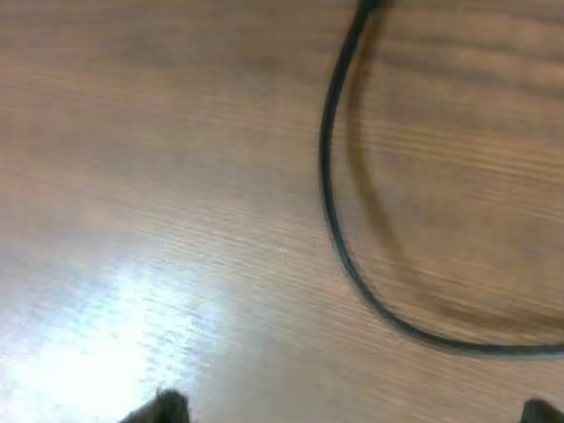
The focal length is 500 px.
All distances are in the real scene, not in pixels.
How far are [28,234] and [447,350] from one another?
0.224 metres

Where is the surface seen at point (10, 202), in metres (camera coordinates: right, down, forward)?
(-0.142, -0.004, 0.292)

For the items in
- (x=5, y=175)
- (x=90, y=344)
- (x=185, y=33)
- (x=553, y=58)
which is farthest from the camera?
(x=5, y=175)

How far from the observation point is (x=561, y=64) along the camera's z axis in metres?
0.149

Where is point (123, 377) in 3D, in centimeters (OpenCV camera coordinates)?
(-7.6, 8.1, 25.5)

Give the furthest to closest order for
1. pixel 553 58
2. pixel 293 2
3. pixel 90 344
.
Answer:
pixel 90 344 > pixel 293 2 > pixel 553 58

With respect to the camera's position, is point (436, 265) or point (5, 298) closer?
point (436, 265)

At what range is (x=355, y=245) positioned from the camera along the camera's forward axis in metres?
0.188

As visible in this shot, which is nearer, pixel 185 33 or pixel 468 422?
pixel 468 422

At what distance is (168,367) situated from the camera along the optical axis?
239 millimetres

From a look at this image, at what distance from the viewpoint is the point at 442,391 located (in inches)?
6.79

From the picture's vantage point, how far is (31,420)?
11.53 inches

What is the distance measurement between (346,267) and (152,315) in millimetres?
103

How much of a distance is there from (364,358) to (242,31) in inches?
5.46

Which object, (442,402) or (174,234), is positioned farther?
(174,234)

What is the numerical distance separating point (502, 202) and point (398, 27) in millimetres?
72

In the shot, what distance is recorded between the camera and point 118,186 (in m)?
0.250

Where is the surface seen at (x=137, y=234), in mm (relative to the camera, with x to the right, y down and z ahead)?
(-65, 11, 245)

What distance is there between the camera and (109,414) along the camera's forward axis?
0.261 metres

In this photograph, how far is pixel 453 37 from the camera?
0.167 meters

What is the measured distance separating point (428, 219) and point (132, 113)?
145mm

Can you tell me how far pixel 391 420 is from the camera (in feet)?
0.601

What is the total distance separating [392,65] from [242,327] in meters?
0.122
